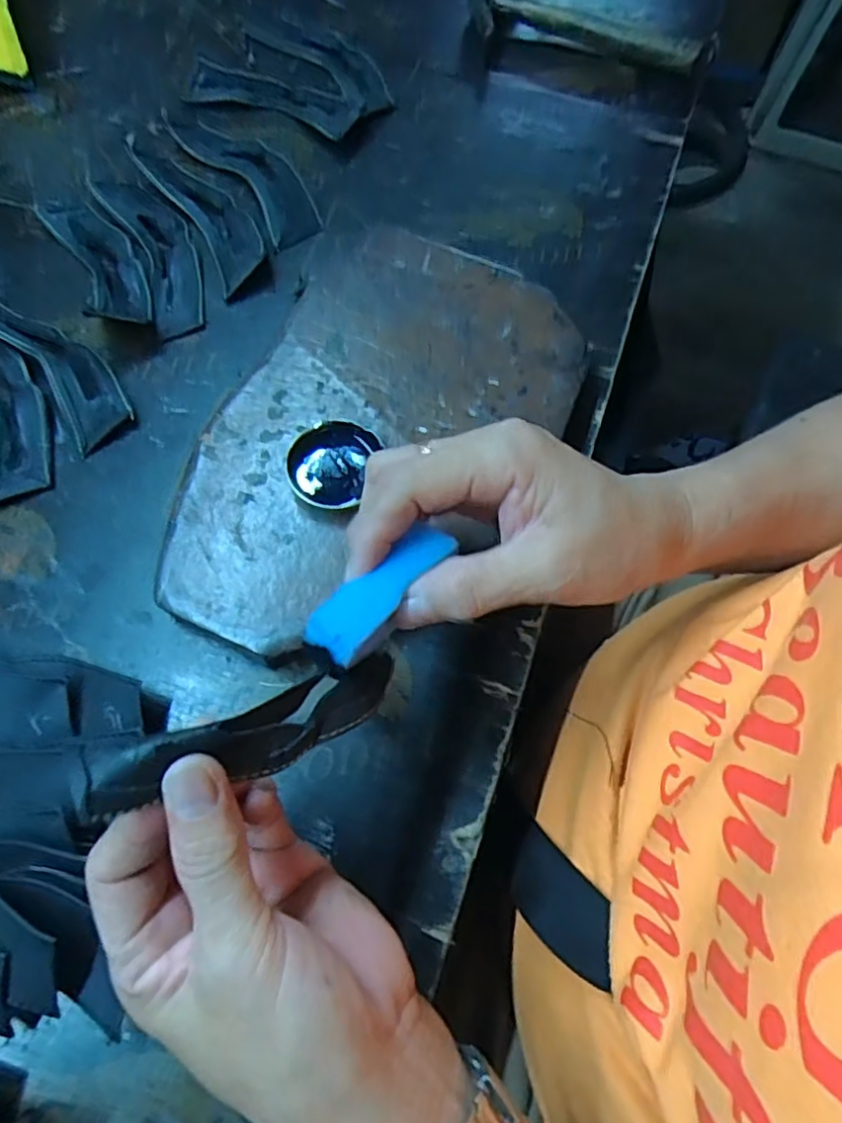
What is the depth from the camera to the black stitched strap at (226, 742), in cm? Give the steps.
Opposite edges: (85, 804), (387, 687)
True span across the line of sight ≈ 10.4 cm
Span in pixels = √((387 - 85)² + (804 - 687)²) = 324 px
Focal length ≈ 640 px
Depth = focal length × true span / span in pixels = 640 × 10.4 / 324 = 20.5 cm
